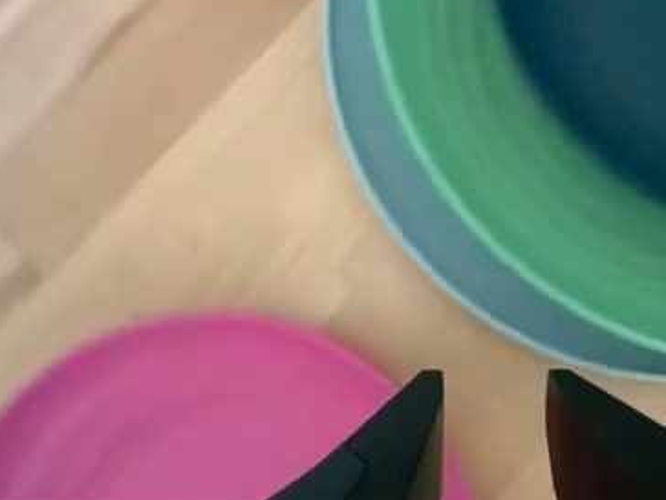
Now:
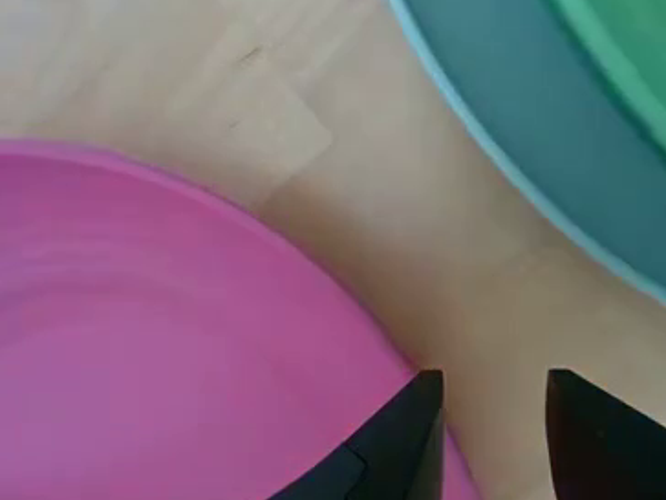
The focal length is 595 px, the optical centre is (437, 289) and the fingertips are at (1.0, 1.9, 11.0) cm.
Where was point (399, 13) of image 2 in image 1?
[384, 221]
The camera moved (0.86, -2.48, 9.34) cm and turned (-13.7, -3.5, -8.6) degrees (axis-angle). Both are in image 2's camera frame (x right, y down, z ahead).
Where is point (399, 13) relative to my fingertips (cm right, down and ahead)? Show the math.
Same point in image 1: (384, 221)
Lens distortion: small
Without the rotation = (384, 221) rotated by (13.7, 3.5, 8.6) degrees = (441, 66)
Disparity in y = 66 - 13 = 53 px
Pixels from centre = 66 - 289 = -223 px
Depth = (focal length · move down - pixels from centre · move ahead) / disparity = (595 · (-2.48) - (-223) · 9.34) / 53 = (-1475.6 - (-2082.82)) / 53 = 607.22 / 53 = 11.5 cm
Right of the camera = (x - centre x) · depth / focal length = (399 - 437) · 11.5 / 595 = -0.7 cm
Down from the camera = (y - centre y) · depth / focal length = (13 - 289) · 11.5 / 595 = -5.3 cm
From the fingertips = (right, down, depth) - fingertips = (-0.7, -5.3, 11.5) - (1.0, 1.9, 11.0) = (-1.7, -7.2, 0.5) cm
Between the fingers? no
